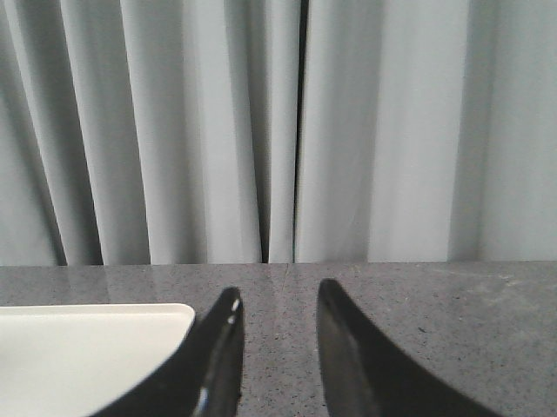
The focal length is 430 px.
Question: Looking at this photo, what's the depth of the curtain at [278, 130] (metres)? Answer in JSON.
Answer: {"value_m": 0.635}

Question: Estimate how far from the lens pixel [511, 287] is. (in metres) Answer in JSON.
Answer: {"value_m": 0.567}

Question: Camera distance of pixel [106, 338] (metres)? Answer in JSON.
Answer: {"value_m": 0.500}

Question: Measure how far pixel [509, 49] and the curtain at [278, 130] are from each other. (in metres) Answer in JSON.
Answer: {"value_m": 0.338}

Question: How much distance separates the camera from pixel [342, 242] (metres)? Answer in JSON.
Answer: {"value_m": 0.700}

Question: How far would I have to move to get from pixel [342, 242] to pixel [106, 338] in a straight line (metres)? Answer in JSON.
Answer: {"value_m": 0.375}

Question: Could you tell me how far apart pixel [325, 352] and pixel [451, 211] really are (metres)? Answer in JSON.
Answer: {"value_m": 0.592}

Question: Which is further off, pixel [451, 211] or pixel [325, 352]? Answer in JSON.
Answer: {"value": "pixel [451, 211]"}

